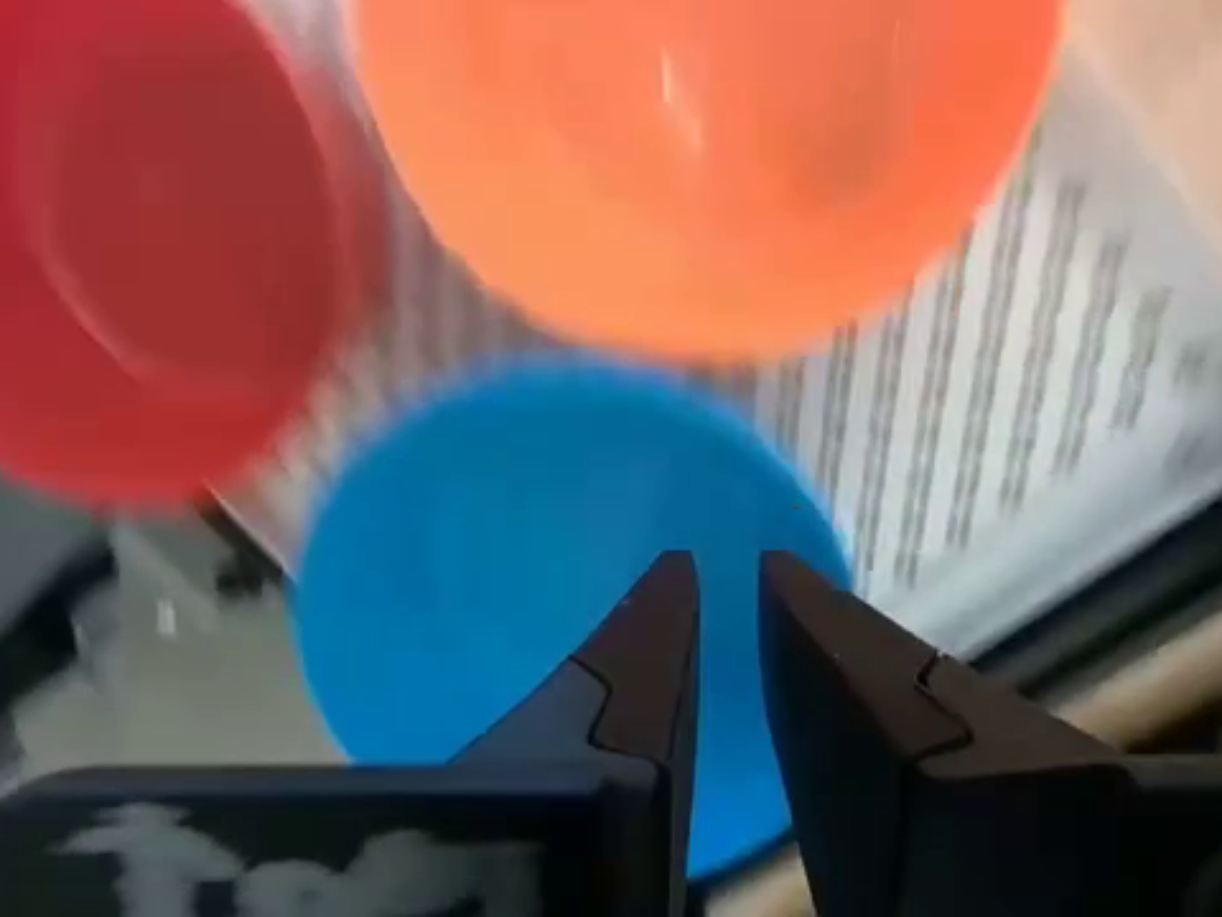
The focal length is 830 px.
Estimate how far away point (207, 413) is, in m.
0.212
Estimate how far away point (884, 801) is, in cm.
6.7
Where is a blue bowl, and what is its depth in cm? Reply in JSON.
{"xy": [576, 467], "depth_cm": 17.6}
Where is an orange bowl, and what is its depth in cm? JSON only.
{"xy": [696, 166], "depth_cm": 18.5}
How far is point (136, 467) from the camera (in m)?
0.195
